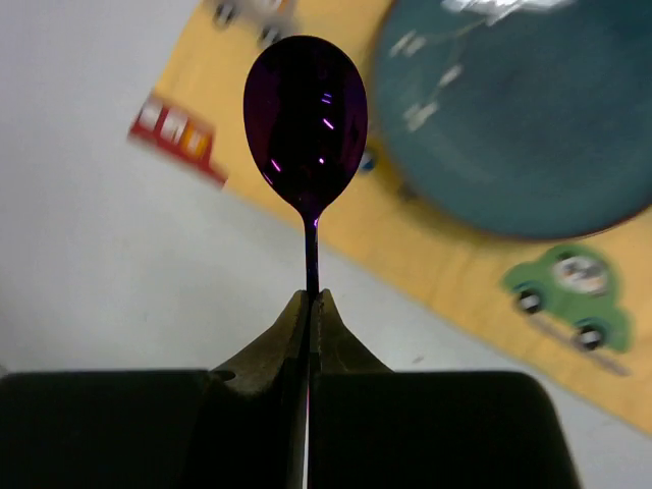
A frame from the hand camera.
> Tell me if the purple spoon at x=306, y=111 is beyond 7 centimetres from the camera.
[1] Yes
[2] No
[1]
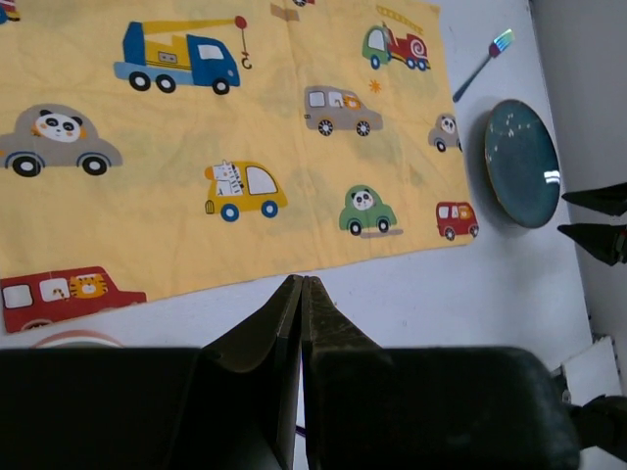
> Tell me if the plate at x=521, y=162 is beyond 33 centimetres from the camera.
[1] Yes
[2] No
[1]
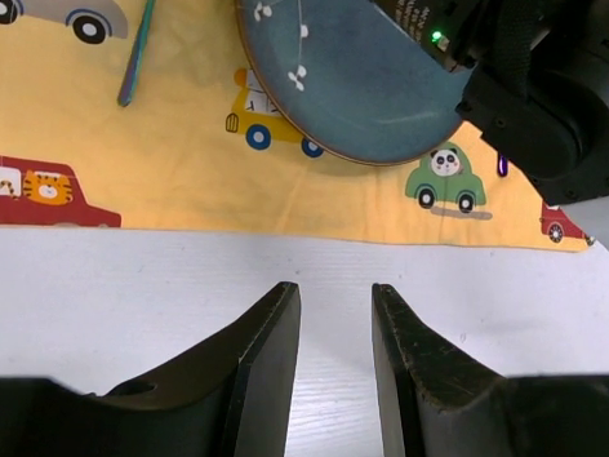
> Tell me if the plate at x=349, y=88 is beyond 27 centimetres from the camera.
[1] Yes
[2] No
[1]
